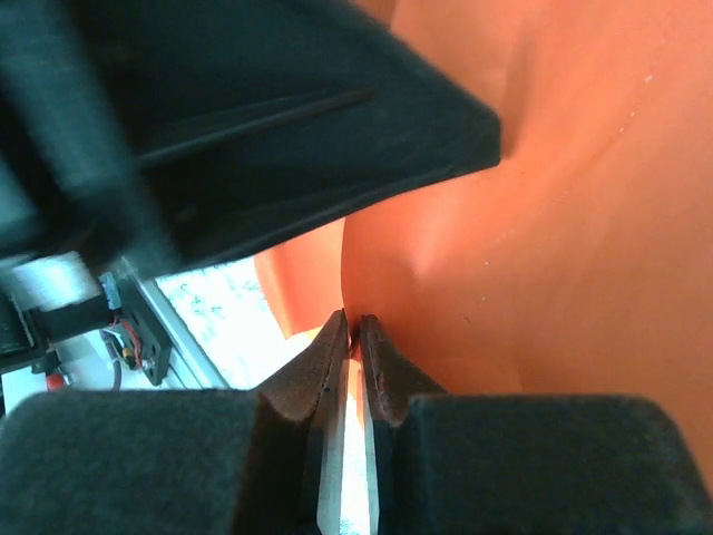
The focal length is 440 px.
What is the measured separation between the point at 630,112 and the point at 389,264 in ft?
0.262

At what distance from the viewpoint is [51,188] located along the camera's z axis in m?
0.075

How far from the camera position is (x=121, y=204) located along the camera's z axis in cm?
7.7

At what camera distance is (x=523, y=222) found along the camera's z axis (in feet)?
0.418

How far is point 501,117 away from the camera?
0.393ft

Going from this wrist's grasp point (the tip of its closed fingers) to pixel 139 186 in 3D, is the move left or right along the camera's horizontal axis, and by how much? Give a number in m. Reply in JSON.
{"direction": "left", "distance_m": 0.037}

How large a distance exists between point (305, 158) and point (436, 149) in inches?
1.17

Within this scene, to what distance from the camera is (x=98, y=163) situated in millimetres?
73

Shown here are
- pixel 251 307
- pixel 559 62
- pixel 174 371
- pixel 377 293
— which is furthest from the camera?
pixel 174 371

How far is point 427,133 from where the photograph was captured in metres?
0.097

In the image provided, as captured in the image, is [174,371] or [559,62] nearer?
[559,62]

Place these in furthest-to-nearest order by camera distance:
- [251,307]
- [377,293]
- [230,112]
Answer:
[251,307], [377,293], [230,112]

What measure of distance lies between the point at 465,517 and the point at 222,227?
0.255ft

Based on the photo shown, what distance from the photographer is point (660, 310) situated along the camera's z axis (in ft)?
0.370

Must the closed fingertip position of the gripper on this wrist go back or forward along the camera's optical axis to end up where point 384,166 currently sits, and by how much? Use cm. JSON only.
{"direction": "back", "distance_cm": 5.0}

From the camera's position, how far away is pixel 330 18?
0.081 meters

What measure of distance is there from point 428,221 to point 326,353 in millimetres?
60

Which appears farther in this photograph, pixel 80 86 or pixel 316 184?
pixel 316 184

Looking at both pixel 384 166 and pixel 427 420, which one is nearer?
pixel 427 420

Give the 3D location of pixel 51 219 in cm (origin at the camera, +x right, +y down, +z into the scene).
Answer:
(-5.3, -0.8, 7.4)

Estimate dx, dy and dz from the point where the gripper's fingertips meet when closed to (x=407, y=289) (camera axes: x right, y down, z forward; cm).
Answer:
(1.8, -1.1, 0.2)

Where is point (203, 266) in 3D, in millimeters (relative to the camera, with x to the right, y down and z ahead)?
(-31, 0, 88)

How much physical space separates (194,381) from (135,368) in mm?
99

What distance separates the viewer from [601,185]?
0.112m

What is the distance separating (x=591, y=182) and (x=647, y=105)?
0.021 m

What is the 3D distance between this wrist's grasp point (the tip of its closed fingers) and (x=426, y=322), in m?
0.025

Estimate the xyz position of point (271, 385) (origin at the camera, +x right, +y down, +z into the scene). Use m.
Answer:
(-0.017, 0.023, 0.085)
